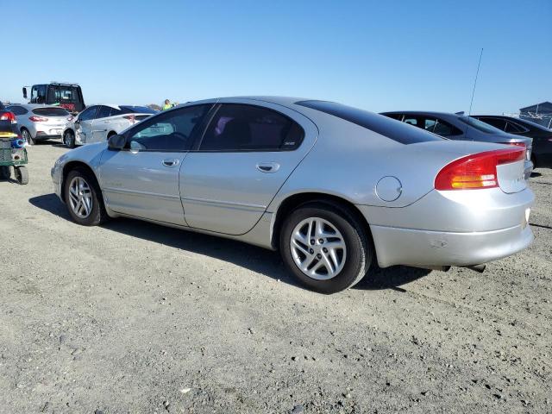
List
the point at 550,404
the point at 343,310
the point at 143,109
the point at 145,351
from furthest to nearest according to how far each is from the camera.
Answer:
the point at 143,109
the point at 343,310
the point at 145,351
the point at 550,404

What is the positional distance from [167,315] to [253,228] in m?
1.04

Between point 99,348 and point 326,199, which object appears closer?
point 99,348

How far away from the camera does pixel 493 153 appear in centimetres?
293

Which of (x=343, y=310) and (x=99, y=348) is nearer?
(x=99, y=348)

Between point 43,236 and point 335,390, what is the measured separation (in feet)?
12.3

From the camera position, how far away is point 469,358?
8.32ft

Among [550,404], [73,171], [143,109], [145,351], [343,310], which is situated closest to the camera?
[550,404]

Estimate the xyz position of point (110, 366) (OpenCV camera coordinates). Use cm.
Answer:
(-90, 87, 239)

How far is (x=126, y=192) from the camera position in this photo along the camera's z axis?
14.9ft

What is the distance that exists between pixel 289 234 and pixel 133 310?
1.27 metres

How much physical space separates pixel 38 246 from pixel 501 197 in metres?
4.15

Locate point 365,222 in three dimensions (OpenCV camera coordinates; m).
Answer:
(0.64, 0.11, 3.15)

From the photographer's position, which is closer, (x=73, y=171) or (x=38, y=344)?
(x=38, y=344)

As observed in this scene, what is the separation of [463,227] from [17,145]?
24.6 ft

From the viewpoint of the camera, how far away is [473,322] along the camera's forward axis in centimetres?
296

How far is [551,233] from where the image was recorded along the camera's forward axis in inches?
201

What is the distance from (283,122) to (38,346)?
234 cm

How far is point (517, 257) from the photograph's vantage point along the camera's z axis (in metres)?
4.22

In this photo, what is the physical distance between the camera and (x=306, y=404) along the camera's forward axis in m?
2.13

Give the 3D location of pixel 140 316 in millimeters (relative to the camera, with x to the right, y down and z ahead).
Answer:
(-921, 740, 2969)

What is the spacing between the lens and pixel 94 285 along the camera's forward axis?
3.43m

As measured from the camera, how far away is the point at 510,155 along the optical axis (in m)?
3.06
